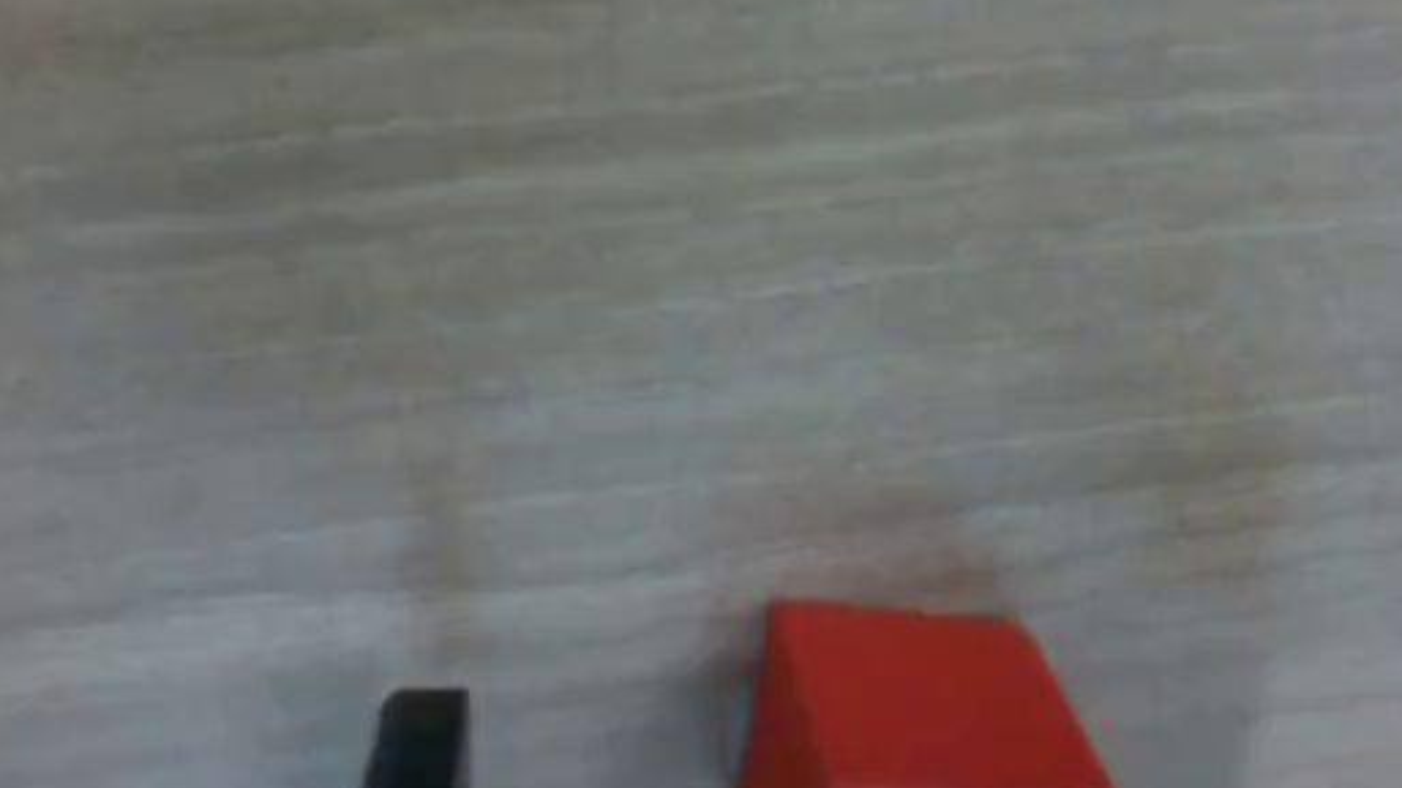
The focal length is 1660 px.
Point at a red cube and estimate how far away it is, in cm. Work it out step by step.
Pixel: (909, 713)
Edge pixels: (751, 703), (1070, 703)
Apparent span = 1070 - 751 = 319 px
True span ≈ 2.9 cm
Depth = focal length × true span / apparent span = 1660 × 2.9 / 319 = 15.1 cm
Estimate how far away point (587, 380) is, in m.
0.151
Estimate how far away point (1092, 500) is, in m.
0.159
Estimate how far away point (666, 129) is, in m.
0.143
